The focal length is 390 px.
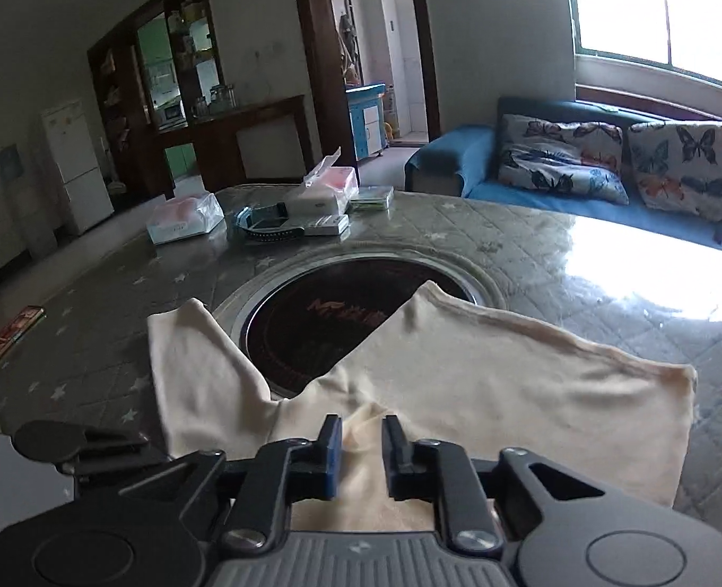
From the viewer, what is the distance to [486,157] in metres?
1.676

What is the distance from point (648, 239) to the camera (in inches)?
18.39

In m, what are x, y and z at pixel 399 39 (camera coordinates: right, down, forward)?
(0.449, -3.021, 3.931)

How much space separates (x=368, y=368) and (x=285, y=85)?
2.698 metres

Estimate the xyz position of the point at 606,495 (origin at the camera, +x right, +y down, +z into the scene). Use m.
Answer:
(0.049, 0.039, 0.059)

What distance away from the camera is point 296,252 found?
0.544 metres

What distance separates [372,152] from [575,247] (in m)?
3.406

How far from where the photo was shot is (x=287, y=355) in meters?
0.366

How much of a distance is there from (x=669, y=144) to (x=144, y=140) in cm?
456.1

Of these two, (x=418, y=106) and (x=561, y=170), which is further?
(x=418, y=106)

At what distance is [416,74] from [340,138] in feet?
7.138

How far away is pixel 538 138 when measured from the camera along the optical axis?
1658 millimetres

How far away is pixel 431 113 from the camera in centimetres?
212.8

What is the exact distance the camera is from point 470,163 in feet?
4.854

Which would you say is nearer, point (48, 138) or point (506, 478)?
point (506, 478)

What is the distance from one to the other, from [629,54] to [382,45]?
2809 mm

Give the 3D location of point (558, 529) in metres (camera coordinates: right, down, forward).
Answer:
(0.033, 0.039, 0.051)

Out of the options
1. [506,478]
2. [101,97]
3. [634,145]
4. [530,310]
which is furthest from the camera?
[101,97]

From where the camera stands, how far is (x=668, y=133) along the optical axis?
130.3 centimetres

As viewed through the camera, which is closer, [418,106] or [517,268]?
[517,268]

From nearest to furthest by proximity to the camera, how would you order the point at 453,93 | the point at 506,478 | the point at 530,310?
the point at 506,478 < the point at 530,310 < the point at 453,93

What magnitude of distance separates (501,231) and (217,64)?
3.039 metres

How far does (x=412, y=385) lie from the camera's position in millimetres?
305
